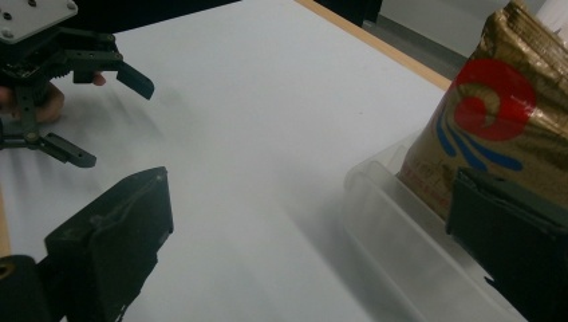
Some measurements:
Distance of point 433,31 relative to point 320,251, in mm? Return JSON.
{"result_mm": 1681}

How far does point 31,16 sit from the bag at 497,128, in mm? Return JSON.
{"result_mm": 323}

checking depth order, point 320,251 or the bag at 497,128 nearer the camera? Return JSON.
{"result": "bag at 497,128"}

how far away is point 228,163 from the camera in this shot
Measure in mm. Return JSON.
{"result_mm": 312}

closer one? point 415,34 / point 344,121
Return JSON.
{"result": "point 344,121"}

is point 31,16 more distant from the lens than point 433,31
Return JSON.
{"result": false}

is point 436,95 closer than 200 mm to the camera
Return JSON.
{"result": false}

